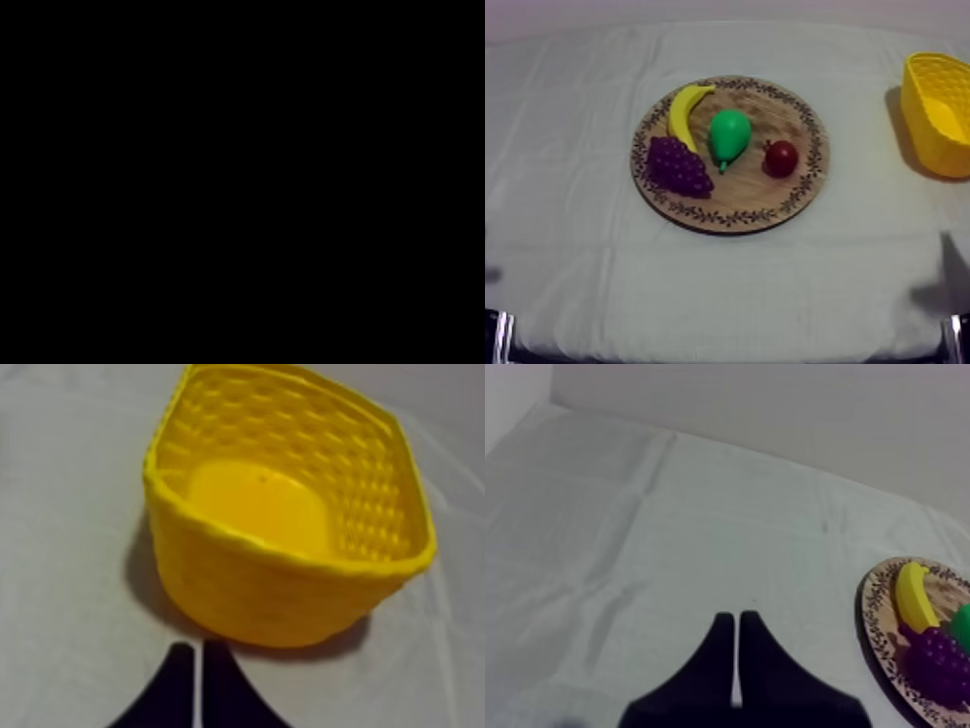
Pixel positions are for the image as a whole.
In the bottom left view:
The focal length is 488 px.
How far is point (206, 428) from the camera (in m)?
0.395
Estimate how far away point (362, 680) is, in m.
0.313
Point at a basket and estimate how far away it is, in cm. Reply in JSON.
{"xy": [260, 590], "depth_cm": 25.1}
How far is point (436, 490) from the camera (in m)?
0.505
